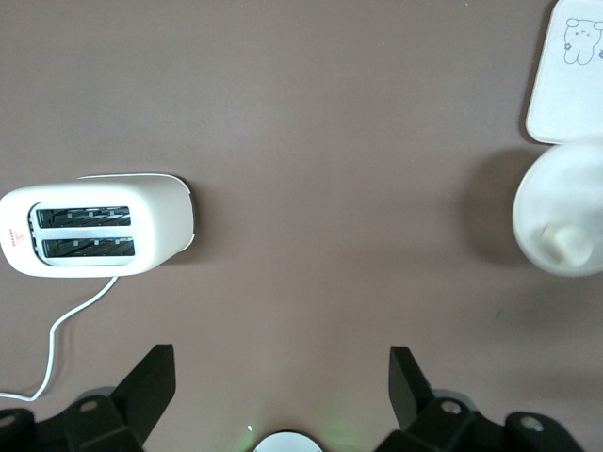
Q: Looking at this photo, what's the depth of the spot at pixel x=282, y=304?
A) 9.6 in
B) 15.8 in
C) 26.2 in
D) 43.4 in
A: C)
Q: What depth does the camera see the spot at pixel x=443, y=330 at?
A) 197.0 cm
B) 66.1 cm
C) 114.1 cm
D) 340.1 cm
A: B)
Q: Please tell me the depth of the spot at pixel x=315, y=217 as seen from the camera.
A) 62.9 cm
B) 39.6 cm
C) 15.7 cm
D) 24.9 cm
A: A)
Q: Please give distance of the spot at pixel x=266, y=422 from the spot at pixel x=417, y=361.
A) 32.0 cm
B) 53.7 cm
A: A)
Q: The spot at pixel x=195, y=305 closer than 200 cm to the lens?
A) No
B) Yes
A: B)
